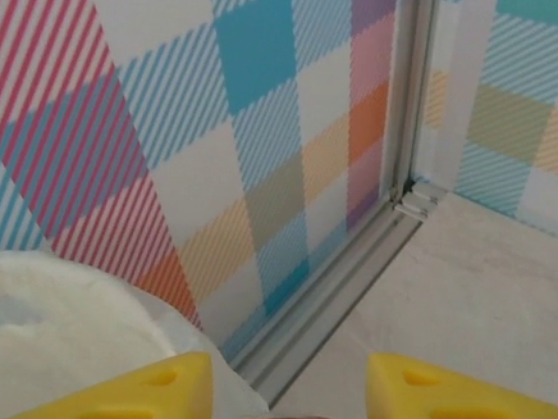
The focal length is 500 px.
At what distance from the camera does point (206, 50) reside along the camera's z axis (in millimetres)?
355

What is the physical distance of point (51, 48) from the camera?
0.266m

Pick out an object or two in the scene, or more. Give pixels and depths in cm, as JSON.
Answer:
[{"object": "bin", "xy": [4, 315], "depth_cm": 28.2}]

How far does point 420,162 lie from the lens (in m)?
0.716

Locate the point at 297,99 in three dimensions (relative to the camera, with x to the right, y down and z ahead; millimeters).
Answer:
(18, -104, 472)

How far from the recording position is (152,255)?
0.406m

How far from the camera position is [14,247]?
0.303 meters

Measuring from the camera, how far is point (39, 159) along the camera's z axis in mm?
290

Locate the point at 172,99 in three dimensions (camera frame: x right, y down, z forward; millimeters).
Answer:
(-74, -77, 349)

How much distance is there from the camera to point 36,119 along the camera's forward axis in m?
0.278

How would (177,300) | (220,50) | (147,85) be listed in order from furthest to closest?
(177,300), (220,50), (147,85)

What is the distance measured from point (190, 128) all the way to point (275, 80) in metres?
0.100

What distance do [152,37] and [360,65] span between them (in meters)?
0.287

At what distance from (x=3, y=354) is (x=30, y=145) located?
11.7 cm

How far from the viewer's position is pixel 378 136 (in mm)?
661

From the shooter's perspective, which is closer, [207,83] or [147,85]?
[147,85]

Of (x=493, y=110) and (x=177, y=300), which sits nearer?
(x=177, y=300)

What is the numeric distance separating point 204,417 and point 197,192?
0.338m
